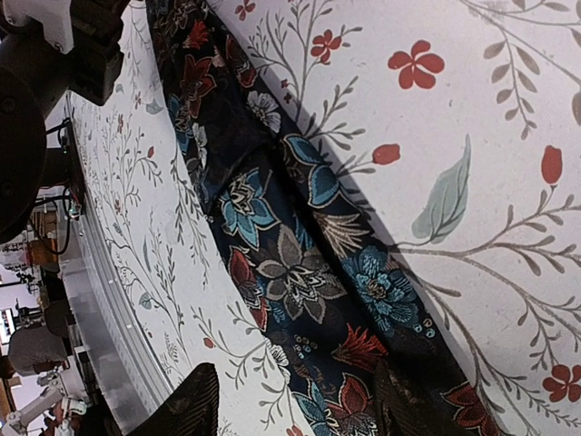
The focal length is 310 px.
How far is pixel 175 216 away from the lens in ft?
0.591

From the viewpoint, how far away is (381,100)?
89mm

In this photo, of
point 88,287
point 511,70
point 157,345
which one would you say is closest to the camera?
point 511,70

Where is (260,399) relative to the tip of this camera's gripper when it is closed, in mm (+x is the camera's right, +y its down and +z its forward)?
(-18, 45, 52)

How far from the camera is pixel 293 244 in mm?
101

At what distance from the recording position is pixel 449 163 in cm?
7.8

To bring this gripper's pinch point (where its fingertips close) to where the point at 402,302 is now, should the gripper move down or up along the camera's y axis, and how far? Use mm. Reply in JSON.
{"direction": "up", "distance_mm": 27}

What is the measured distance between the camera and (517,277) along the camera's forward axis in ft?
0.220

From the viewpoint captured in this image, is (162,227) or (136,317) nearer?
(162,227)

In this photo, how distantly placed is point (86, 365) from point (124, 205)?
651 mm

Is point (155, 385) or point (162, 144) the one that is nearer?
point (162, 144)

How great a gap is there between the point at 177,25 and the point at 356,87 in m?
0.117

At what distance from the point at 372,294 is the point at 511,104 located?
0.226 feet

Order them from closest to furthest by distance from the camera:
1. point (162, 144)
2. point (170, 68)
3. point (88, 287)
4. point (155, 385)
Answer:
point (170, 68) < point (162, 144) < point (155, 385) < point (88, 287)

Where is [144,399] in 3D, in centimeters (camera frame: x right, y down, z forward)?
(-17.2, 21.5, 29.1)

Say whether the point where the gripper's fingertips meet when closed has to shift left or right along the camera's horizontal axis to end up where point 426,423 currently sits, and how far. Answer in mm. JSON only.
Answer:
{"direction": "right", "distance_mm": 29}

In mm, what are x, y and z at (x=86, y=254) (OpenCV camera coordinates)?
(-295, 56, 377)

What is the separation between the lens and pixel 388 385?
0.253 ft

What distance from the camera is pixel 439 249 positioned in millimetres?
82

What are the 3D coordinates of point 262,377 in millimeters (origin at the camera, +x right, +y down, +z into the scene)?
(-14, 81, 141)

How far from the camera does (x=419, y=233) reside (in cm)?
8.6

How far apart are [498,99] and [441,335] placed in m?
0.070

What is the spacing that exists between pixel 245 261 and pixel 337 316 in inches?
1.61

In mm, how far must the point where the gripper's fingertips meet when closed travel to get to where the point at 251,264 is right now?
43

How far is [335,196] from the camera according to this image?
9.6 centimetres

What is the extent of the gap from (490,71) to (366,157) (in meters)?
0.047

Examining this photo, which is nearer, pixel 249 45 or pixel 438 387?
pixel 438 387
